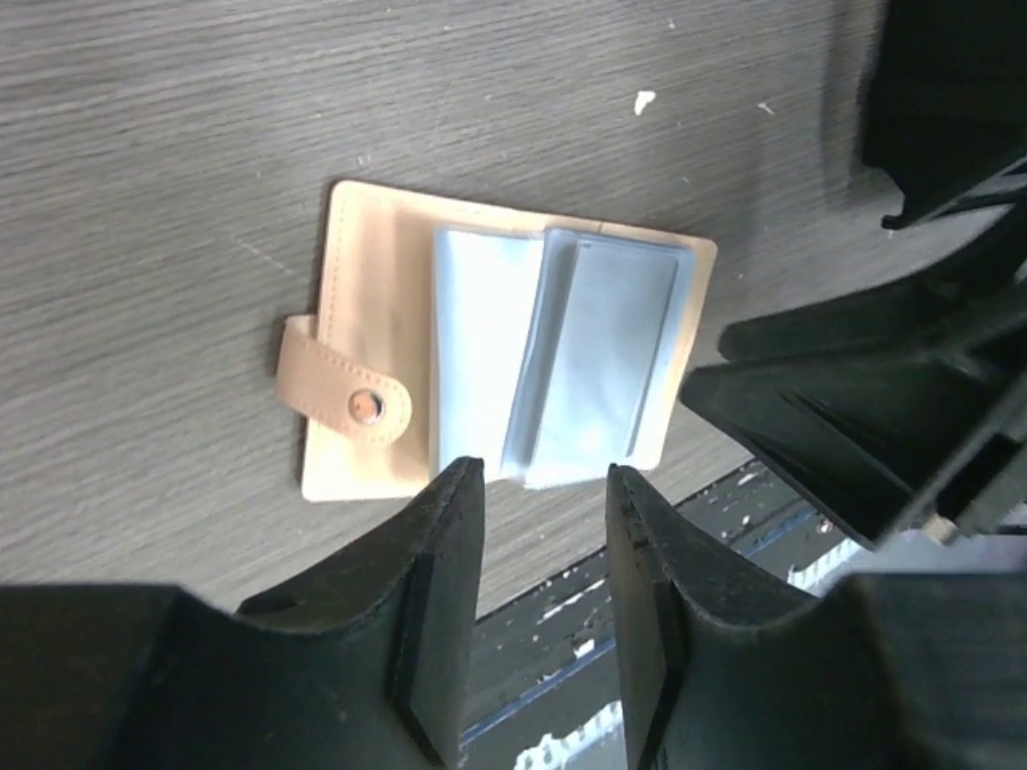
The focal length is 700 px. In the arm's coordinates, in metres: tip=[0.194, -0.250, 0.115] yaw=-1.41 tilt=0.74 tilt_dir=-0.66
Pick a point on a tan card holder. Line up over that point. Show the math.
Tan card holder: at (361, 405)
Where the gripper would land: (376, 348)
Offset right in the picture ~ -0.015 m
Offset up in the picture ~ -0.007 m
Picture right, in the arm's axes = (cos(yaw), sin(yaw)) = (cos(-1.41), sin(-1.41)) = (0.160, -0.987)
Picture up, in the arm's axes = (-sin(yaw), cos(yaw)) = (0.987, 0.160)
Move = offset right * picture right + offset up * picture up = -0.015 * (0.160, -0.987) + (-0.007) * (0.987, 0.160) = (-0.009, 0.014) m
New position = tip + move = (0.194, -0.250) + (-0.009, 0.014) = (0.185, -0.236) m
Distance to move = sqrt((-0.009)**2 + 0.014**2) = 0.017 m
Lined up to begin with (within 0.02 m)? 0.017 < 0.02, so yes
